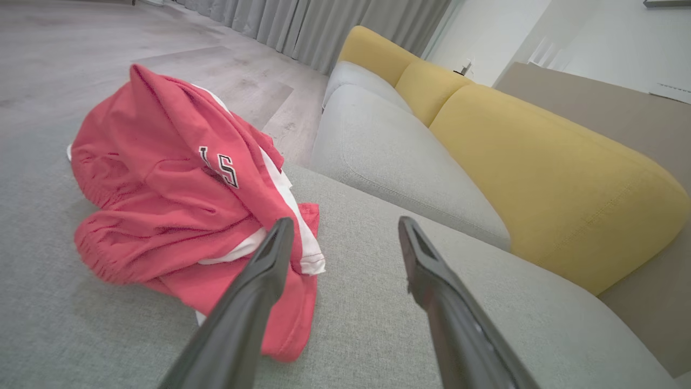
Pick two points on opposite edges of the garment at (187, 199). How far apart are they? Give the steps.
Physical span ≈ 20.9 cm
Endpoints: (72, 146), (323, 263)
Apparent span = √((323 − 72)² + (263 − 146)²) = 277 px
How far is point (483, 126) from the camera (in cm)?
112.0
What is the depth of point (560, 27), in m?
1.49
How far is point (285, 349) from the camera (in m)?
0.16
